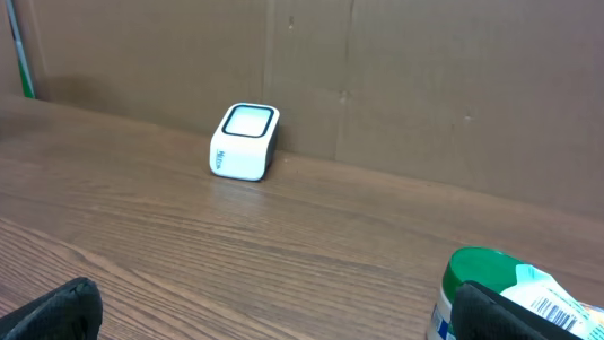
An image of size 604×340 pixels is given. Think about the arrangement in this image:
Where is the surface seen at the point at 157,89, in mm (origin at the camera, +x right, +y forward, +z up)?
(-312, 768, 173)

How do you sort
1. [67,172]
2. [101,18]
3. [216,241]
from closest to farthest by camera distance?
[216,241], [67,172], [101,18]

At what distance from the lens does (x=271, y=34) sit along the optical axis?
0.625 meters

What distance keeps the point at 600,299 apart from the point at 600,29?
323 millimetres

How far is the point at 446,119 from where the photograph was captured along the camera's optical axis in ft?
1.892

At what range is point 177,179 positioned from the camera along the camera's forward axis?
1.822ft

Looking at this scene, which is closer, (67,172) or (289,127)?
(67,172)

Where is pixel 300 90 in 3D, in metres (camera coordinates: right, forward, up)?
(-0.003, 0.645, 0.139)

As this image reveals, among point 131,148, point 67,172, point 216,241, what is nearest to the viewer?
point 216,241

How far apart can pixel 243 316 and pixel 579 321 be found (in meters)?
0.243

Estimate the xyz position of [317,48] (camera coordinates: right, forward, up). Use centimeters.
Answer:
(2.6, 60.6, 20.2)

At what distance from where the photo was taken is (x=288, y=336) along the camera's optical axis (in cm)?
31.5

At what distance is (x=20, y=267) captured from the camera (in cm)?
35.5

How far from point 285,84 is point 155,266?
15.50 inches

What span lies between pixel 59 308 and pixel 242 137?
495mm

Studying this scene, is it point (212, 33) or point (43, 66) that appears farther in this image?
point (43, 66)

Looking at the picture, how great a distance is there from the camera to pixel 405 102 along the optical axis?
58.9cm

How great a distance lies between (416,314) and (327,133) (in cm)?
37.1

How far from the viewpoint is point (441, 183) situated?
2.022 feet

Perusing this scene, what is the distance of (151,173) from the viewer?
0.568 m

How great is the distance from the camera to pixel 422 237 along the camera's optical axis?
0.467 m

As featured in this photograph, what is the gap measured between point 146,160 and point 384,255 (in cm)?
41.6
